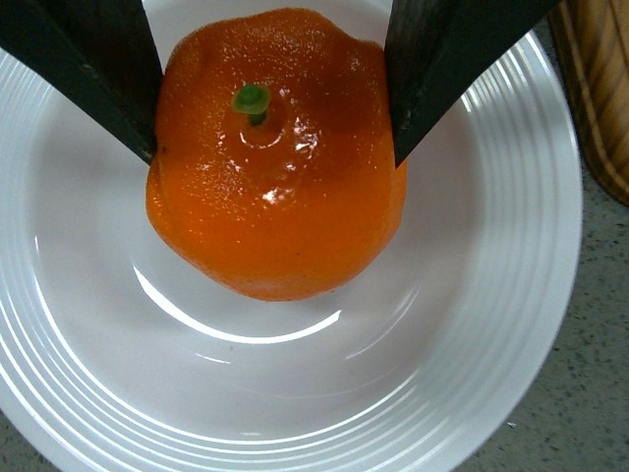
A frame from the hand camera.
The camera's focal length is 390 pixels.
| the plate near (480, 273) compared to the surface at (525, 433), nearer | The plate near (480, 273). |
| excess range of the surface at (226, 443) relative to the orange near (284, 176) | 57mm. |
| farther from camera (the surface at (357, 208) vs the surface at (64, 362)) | The surface at (64, 362). |
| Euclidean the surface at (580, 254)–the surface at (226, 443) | 152mm. |
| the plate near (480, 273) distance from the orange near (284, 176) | 84mm. |
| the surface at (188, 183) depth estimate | 82mm. |
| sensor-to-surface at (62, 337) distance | 143mm. |
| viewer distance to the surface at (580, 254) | 154mm. |
